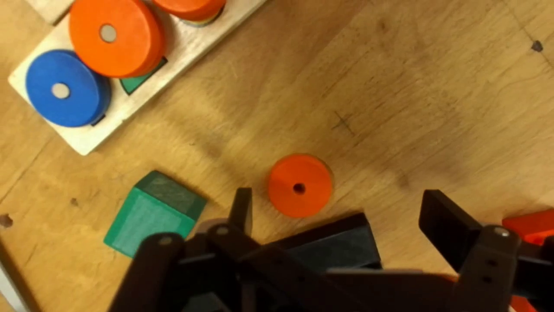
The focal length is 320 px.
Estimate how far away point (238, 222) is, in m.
0.125
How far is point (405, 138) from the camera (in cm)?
17.2
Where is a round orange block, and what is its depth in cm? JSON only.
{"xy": [300, 173], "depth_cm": 16.7}
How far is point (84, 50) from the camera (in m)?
0.134
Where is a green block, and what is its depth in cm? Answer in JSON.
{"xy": [151, 217], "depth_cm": 16.0}
